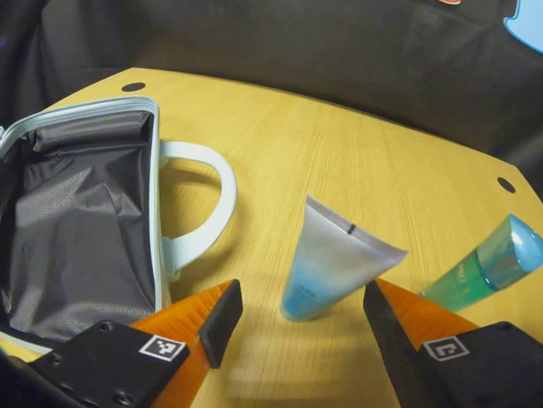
How much farther into the scene does point column 341, row 132 lie than point column 147, row 263? Report lengths in m. Return JSON.
Answer:
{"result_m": 0.220}
Not the pixel distance, the real one: how far is point column 147, row 263 from the wooden counter at column 304, row 142? Report lengths in m. Return JSON.
Answer:
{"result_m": 0.286}
which is nearer, point column 422, row 205 or the wooden counter at column 304, row 142
Return JSON.
Answer:
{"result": "point column 422, row 205"}
the depth at point column 466, row 214? Report lengths in m. Return JSON.
Answer:
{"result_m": 0.297}
Please verify whether the lens is less than 1 m from point column 226, row 88. Return JSON.
Answer:
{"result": true}
What's the depth of point column 124, row 292 in this frame? Report lengths in m. Return JSON.
Answer:
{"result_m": 0.168}
Depth to point column 390, row 86, please. Report lengths in m. Return JSON.
Answer:
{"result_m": 0.423}
